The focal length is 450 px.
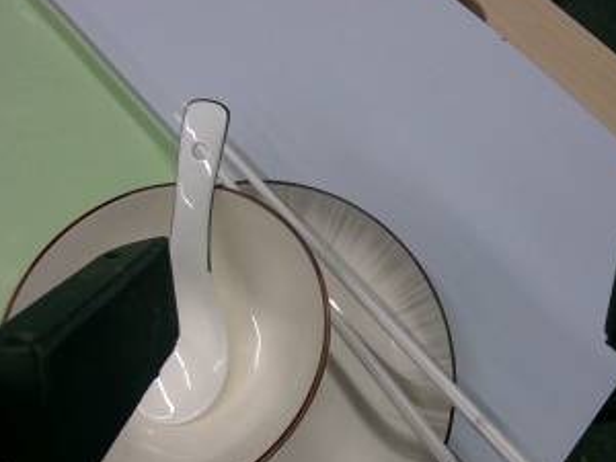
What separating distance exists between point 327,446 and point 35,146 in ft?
0.743

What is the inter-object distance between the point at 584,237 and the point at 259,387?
21.3 cm

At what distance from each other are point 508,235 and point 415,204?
2.35 inches

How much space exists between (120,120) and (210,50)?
2.96 inches

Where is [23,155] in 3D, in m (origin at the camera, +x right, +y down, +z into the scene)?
(-0.157, -0.042, 0.262)

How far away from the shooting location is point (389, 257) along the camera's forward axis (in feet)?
0.737

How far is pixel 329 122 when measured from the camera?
283 mm

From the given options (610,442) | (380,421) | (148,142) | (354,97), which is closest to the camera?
(380,421)

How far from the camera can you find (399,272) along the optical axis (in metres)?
0.223

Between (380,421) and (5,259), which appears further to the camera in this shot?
(5,259)

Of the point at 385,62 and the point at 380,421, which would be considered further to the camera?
the point at 385,62

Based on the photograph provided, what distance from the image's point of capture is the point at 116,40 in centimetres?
29.7

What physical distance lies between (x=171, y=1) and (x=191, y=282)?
8.62 inches

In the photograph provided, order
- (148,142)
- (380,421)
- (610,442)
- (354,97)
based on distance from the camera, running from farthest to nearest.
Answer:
(610,442) → (354,97) → (148,142) → (380,421)

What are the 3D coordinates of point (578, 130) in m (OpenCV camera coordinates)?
(0.187, -0.070, 0.289)

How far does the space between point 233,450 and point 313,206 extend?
11.7 centimetres

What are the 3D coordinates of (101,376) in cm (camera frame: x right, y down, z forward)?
(-3.0, 2.2, 7.0)

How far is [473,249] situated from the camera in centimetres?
25.7

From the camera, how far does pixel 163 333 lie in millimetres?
88

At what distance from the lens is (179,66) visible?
292mm

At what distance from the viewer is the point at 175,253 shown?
0.618 ft

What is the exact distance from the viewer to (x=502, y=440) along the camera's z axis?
0.187 meters

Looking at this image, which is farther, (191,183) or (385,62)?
(385,62)
